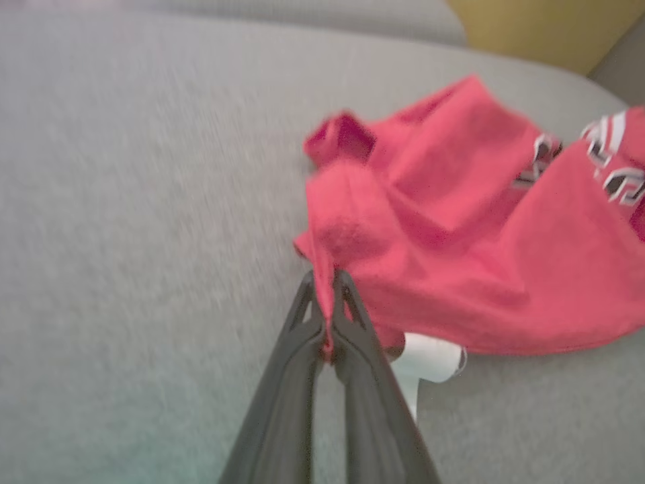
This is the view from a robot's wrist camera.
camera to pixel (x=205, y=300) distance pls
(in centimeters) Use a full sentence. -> Pixel (x=205, y=300) is at a depth of 12.4cm.
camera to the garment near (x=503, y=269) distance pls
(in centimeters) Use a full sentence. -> The garment near (x=503, y=269) is at a depth of 16.3cm.
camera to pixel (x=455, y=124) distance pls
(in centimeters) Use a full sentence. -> Pixel (x=455, y=124) is at a depth of 18.0cm.
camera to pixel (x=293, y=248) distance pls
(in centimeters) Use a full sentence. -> Pixel (x=293, y=248) is at a depth of 14.5cm.
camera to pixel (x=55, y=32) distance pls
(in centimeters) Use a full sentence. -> Pixel (x=55, y=32) is at a depth of 18.7cm.
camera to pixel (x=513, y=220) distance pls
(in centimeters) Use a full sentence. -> Pixel (x=513, y=220) is at a depth of 17.7cm.
